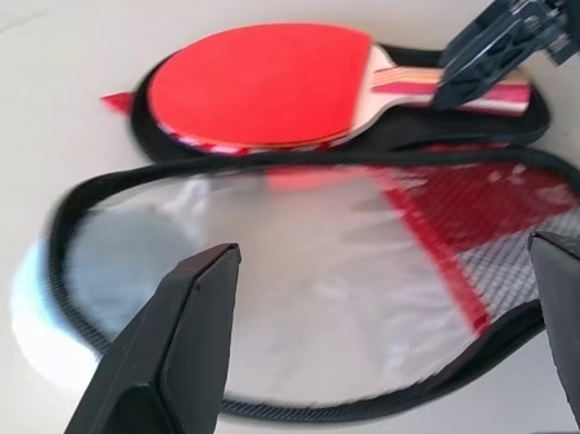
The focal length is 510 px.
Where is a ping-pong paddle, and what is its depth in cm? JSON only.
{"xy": [257, 87], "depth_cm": 33.6}
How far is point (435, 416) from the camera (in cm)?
20.6
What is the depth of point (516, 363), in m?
0.221
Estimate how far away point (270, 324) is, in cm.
23.1
